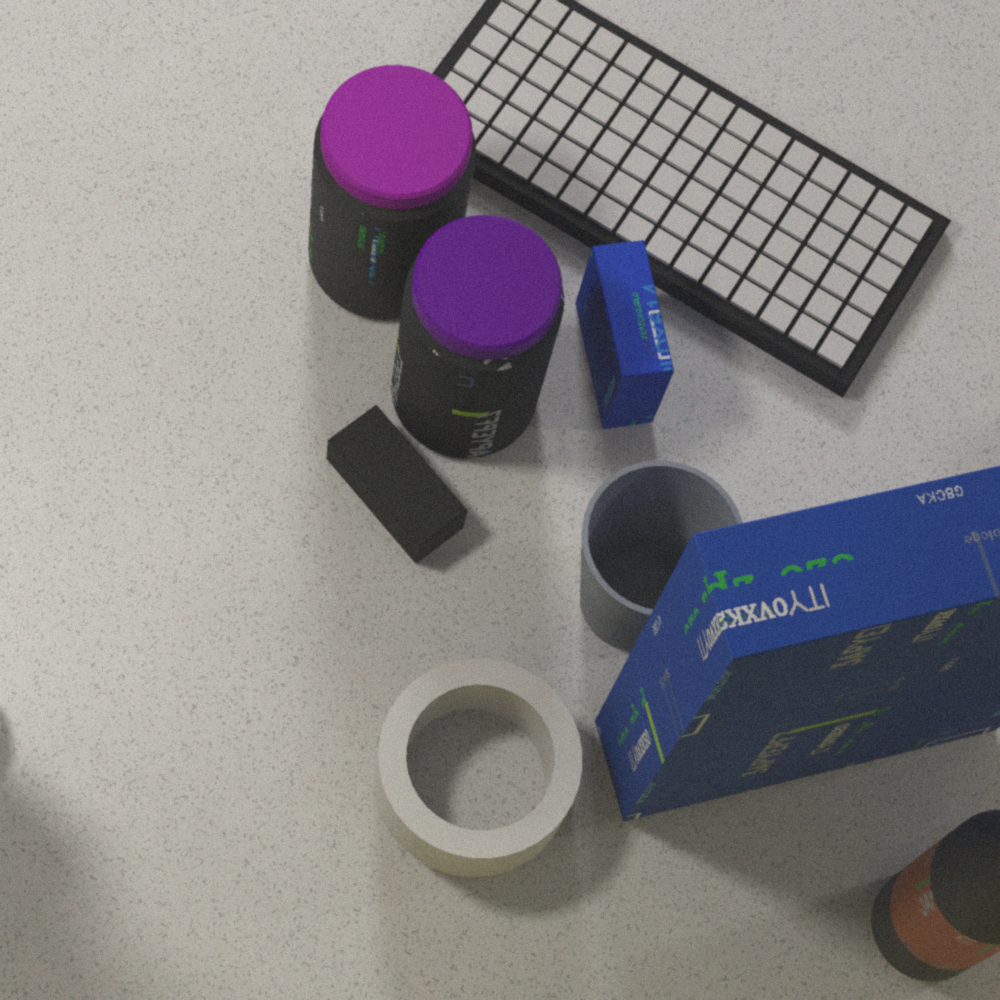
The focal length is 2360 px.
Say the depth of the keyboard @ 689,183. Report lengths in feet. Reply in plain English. Close to 4.5 ft.
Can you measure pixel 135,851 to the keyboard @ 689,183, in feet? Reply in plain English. 1.6 ft
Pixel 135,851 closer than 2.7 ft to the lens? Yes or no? no
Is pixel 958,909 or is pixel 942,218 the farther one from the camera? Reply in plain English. Pixel 942,218 is the more distant one.
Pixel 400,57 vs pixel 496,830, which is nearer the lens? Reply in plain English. That would be pixel 496,830.
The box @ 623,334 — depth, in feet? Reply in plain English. Depth: 4.1 ft.
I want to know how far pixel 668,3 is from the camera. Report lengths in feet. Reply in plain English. 4.7 ft from the camera.
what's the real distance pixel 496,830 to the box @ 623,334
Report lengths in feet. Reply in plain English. It comes to 0.9 ft.
